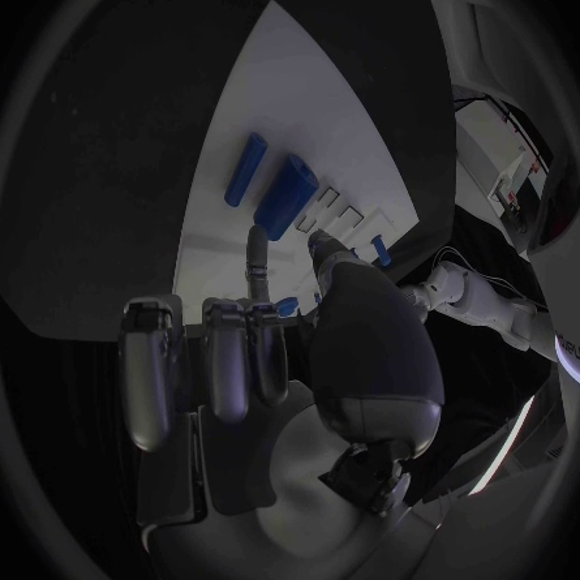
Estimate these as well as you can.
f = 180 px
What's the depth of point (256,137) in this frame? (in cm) 9.9cm.
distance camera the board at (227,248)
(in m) 0.182m.
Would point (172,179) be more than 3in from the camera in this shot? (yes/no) Yes.
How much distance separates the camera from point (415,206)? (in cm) 24.3cm.
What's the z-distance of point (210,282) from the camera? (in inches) 8.6in.
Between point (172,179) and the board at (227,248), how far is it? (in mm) 85mm.
